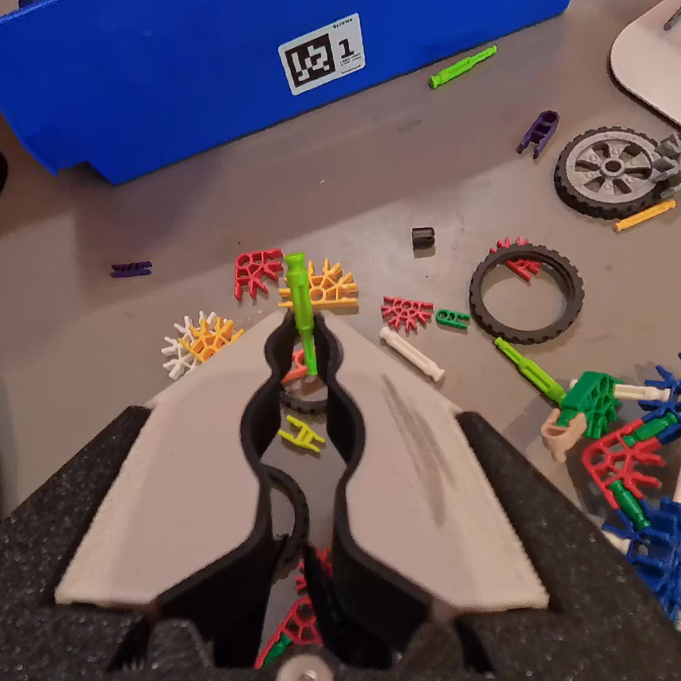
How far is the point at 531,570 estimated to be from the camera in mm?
67

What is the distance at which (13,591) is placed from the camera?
0.194 feet

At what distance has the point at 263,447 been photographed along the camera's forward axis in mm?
105

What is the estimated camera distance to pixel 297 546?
193 mm

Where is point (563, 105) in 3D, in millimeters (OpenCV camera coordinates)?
(108, -114, 259)

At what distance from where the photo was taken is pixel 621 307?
0.707ft

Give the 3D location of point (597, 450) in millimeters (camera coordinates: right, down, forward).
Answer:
(91, 41, 183)

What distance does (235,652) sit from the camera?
18.3cm

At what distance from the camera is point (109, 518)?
70 millimetres

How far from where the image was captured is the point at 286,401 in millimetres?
215

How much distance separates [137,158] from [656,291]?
0.260 meters

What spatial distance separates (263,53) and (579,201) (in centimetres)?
16.0
